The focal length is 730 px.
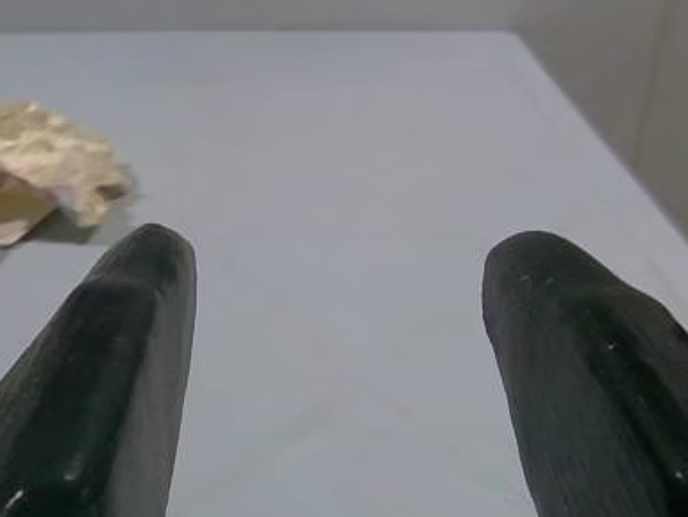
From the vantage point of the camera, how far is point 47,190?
0.36 meters

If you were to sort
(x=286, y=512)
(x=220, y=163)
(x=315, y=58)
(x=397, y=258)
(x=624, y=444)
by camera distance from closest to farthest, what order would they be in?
(x=624, y=444) < (x=286, y=512) < (x=397, y=258) < (x=220, y=163) < (x=315, y=58)

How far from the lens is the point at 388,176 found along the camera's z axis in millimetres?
462

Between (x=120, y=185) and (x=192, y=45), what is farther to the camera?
(x=192, y=45)

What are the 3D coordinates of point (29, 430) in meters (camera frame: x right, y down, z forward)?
(-0.027, 0.015, 0.060)

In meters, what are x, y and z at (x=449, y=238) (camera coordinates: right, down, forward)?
(0.055, -0.011, 0.393)

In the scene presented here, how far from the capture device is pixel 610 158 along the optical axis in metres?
0.50

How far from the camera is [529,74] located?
751mm

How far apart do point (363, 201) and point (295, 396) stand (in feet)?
0.58

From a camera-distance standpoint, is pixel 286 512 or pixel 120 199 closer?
pixel 286 512

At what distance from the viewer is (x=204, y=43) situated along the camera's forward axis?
0.82m

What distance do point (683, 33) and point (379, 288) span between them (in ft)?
2.33

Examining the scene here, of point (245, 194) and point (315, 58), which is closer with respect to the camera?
point (245, 194)

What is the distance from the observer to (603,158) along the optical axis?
19.78 inches

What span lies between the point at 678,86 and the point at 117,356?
3.150 ft

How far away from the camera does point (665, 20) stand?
0.87m

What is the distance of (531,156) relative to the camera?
50.1 centimetres

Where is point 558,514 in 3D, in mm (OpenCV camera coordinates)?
(23, 27, 82)

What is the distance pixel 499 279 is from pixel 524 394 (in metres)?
0.02

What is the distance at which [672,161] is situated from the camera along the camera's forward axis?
944 millimetres

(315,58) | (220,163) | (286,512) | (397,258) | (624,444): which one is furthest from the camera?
(315,58)

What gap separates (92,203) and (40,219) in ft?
0.12

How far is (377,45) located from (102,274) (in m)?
0.79
